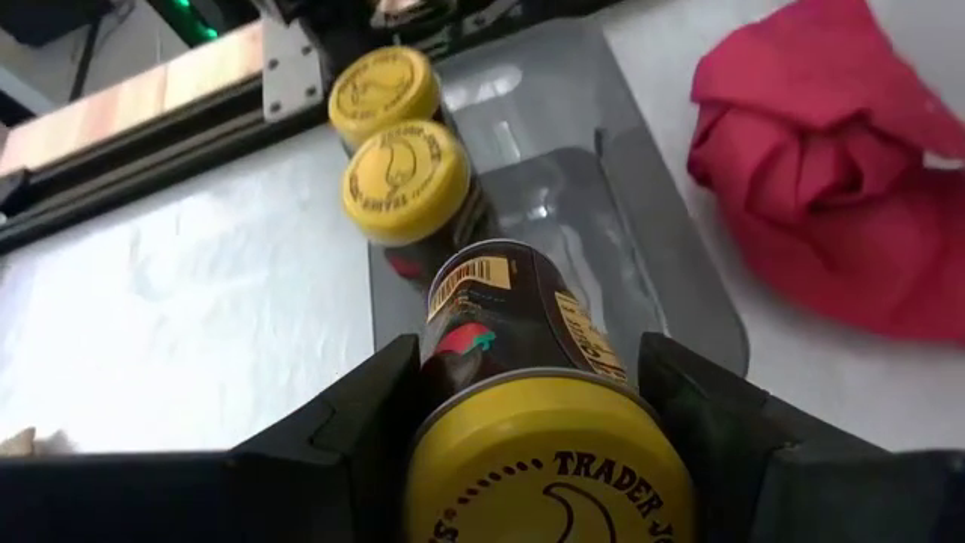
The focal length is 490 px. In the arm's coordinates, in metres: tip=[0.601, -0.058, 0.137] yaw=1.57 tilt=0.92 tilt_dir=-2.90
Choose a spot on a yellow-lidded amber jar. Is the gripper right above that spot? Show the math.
Yellow-lidded amber jar: pixel (513, 323)
Spot straight below the gripper: (530, 360)
Offset right in the image ≈ 0.001 m
Offset up in the image ≈ 0.001 m
Image right, in the arm's axes = (cos(yaw), sin(yaw)) = (cos(1.57), sin(1.57)) = (0.001, 1.000)
Image up, in the arm's axes = (-sin(yaw), cos(yaw)) = (-1.000, 0.001)
Move = offset right * image right + offset up * image up = 0.001 * (0.001, 1.000) + 0.001 * (-1.000, 0.001) = (-0.001, 0.001) m
Target = tip + move = (0.601, -0.058) + (-0.001, 0.001) = (0.600, -0.057) m
Length of the move = sqrt((-0.001)^2 + 0.001^2) = 0.001 m
Lined up (within 0.02 m)? 0.001 < 0.02, so yes
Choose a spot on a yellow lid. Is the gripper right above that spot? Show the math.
Yellow lid: pixel (546, 460)
Spot straight below the gripper: (530, 360)
Offset right in the image ≈ 0.008 m
Offset up in the image ≈ -0.027 m
Image right, in the arm's axes = (cos(yaw), sin(yaw)) = (cos(1.57), sin(1.57)) = (0.001, 1.000)
Image up, in the arm's axes = (-sin(yaw), cos(yaw)) = (-1.000, 0.001)
Move = offset right * image right + offset up * image up = 0.008 * (0.001, 1.000) + (-0.027) * (-1.000, 0.001) = (0.027, 0.008) m
Target = tip + move = (0.601, -0.058) + (0.027, 0.008) = (0.628, -0.050) m
Length of the move = sqrt(0.027^2 + 0.008^2) = 0.028 m
Lined up (within 0.02 m)? 0.028 >= 0.02, so no
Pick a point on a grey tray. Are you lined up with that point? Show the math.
Grey tray: pixel (671, 294)
Spot straight below the gripper: (530, 360)
Offset right in the image ≈ 0.046 m
Offset up in the image ≈ 0.078 m
Image right, in the arm's axes = (cos(yaw), sin(yaw)) = (cos(1.57), sin(1.57)) = (0.001, 1.000)
Image up, in the arm's axes = (-sin(yaw), cos(yaw)) = (-1.000, 0.001)
Move = offset right * image right + offset up * image up = 0.046 * (0.001, 1.000) + 0.078 * (-1.000, 0.001) = (-0.078, 0.046) m
Target = tip + move = (0.601, -0.058) + (-0.078, 0.046) = (0.523, -0.012) m
Length of the move = sqrt((-0.078)^2 + 0.046^2) = 0.091 m
Lined up (within 0.02 m)? 0.091 >= 0.02, so no
